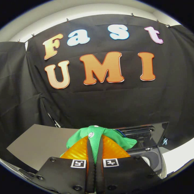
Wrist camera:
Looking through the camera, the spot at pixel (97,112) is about 90.6 cm away.
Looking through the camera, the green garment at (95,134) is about 12.5 cm away.
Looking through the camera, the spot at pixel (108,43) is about 65.2 cm away.
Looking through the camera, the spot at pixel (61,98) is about 91.2 cm away.
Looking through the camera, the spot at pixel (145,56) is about 64.7 cm away.
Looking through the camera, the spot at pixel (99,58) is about 71.2 cm away.
